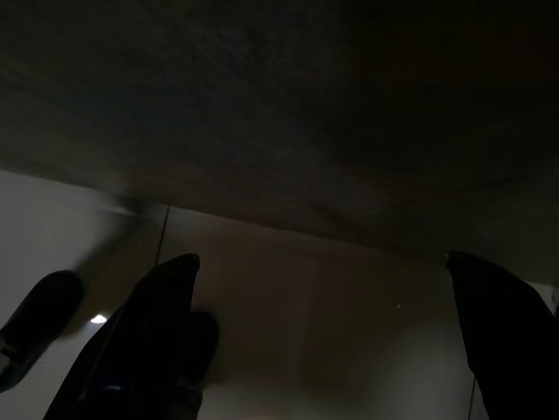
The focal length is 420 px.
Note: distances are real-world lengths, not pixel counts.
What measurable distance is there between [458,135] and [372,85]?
0.112 ft

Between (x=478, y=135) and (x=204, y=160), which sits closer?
(x=478, y=135)

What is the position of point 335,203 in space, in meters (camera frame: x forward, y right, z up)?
(0.245, 0.033, 0.004)

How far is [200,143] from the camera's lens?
185 millimetres

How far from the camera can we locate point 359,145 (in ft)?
0.470

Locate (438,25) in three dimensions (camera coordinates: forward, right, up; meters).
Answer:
(0.075, 0.029, 0.034)

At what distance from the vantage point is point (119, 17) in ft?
0.322

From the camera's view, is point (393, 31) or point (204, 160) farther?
point (204, 160)

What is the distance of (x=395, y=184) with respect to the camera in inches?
7.12

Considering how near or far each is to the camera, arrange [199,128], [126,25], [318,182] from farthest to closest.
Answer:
1. [318,182]
2. [199,128]
3. [126,25]

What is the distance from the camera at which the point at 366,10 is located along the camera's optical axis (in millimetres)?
76

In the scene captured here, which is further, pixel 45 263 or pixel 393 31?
pixel 45 263

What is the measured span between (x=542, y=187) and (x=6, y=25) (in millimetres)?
178

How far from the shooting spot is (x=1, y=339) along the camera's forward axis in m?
0.531

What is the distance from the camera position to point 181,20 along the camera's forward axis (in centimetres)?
9.4

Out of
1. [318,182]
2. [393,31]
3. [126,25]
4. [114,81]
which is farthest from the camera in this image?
[318,182]

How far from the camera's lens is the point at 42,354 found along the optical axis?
24.38 inches

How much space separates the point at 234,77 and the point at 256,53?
0.65 inches

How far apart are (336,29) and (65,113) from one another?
145mm

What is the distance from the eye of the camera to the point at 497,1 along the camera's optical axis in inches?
2.60

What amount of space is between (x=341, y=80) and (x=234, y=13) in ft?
0.102

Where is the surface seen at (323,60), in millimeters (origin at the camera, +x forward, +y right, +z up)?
(97, 10, 35)
